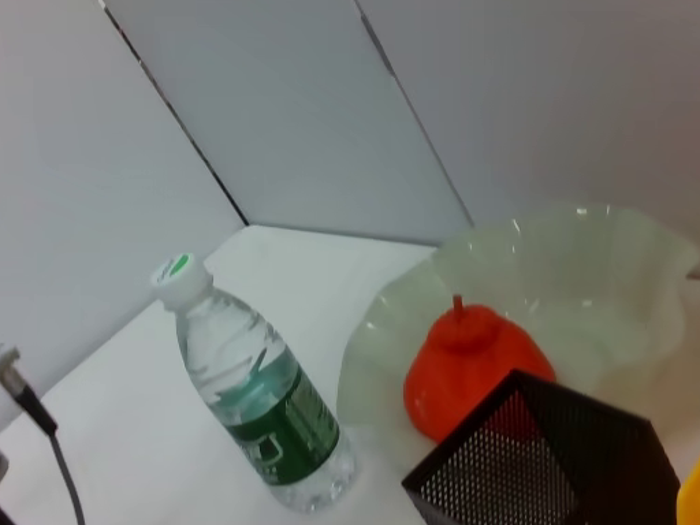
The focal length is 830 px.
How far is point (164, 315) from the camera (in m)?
0.906
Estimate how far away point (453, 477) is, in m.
0.344
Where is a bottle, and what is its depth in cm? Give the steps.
Location: (261, 408)
Edges: (168, 262), (334, 501)
Size in the image = √((334 − 168)² + (501 − 262)²) = 291 px
Actual size ≈ 18.2 cm
Distance = focal length × actual size ÷ size in the image = 830 × 18.2 ÷ 291 = 51.9 cm
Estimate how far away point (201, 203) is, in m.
0.979
